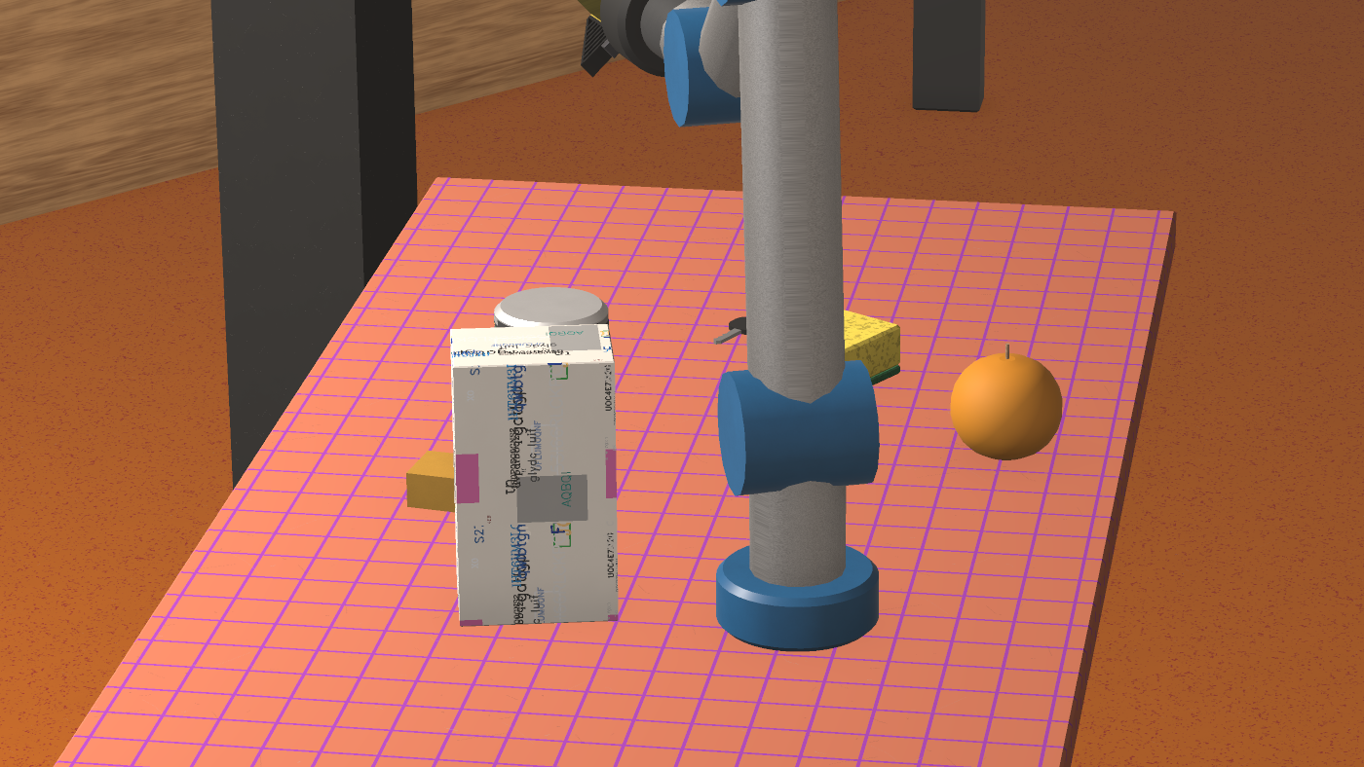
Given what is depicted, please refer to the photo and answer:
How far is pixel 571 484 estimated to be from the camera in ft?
9.40

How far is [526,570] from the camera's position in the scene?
9.465 feet

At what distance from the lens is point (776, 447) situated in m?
2.81

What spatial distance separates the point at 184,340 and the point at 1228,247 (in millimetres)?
1269

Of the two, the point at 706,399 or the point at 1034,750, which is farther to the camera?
the point at 706,399

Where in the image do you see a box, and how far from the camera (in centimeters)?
[535,474], 286.3 centimeters

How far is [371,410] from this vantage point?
322.8 cm

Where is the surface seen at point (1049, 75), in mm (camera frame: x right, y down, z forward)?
(494, -415, 6443)

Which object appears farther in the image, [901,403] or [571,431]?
[901,403]

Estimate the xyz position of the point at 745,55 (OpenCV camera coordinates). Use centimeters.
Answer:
(3.7, -19.0, 277.9)

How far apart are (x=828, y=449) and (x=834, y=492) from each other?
1.49 inches

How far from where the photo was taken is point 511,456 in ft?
9.37

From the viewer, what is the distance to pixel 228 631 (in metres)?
2.89

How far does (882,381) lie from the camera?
327.0 cm

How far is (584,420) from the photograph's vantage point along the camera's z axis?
2.85m

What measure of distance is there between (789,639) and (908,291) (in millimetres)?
631

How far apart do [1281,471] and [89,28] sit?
65.70 inches

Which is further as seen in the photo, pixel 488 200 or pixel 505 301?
pixel 488 200
